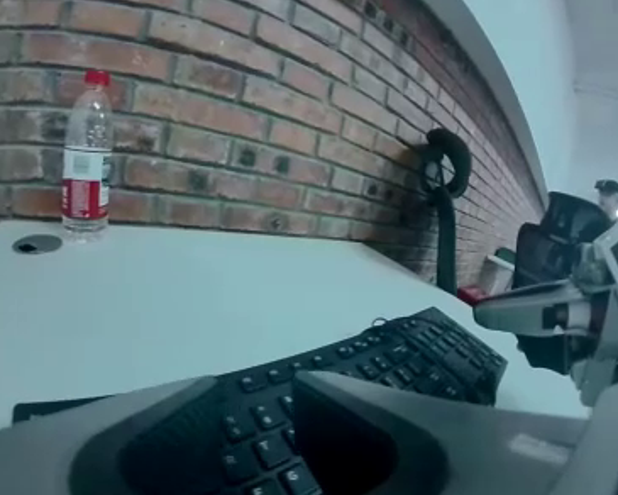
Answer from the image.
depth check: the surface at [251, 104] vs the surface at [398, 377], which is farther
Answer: the surface at [251, 104]
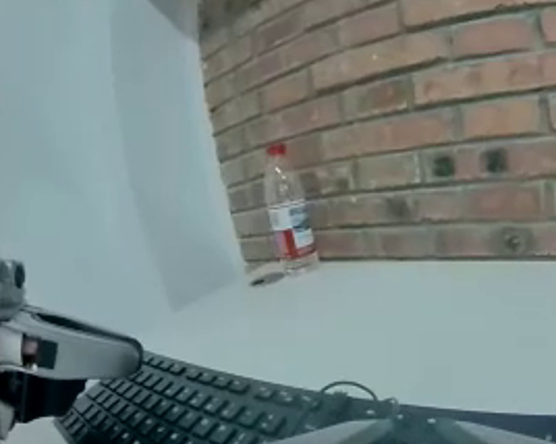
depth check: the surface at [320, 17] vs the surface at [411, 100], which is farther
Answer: the surface at [320, 17]
